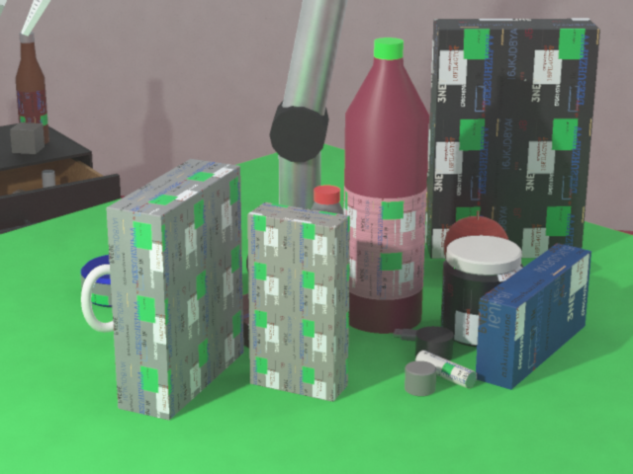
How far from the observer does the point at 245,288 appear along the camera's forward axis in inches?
60.49

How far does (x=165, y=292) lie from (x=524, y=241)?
1.885 ft

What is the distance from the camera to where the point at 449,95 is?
1.548 m

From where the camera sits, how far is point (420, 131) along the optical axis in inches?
53.49

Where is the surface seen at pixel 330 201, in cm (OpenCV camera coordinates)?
(1.6, -4.0, 150.1)

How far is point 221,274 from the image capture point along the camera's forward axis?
1301 mm

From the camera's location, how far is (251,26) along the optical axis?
158.25 inches

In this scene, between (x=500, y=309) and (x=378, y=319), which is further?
(x=378, y=319)

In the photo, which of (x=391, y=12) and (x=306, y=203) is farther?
(x=391, y=12)

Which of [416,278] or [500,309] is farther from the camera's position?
[416,278]

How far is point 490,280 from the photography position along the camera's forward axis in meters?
1.361

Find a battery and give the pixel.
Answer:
[449,369]

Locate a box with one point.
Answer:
(511, 128)

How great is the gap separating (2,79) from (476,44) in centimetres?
297.6

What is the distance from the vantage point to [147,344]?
1.226 m

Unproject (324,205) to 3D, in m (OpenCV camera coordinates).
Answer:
(0.010, -0.035, 1.503)

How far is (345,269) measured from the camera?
1.257m

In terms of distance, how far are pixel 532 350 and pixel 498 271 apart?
0.295 ft

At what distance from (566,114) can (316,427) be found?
54.5 cm
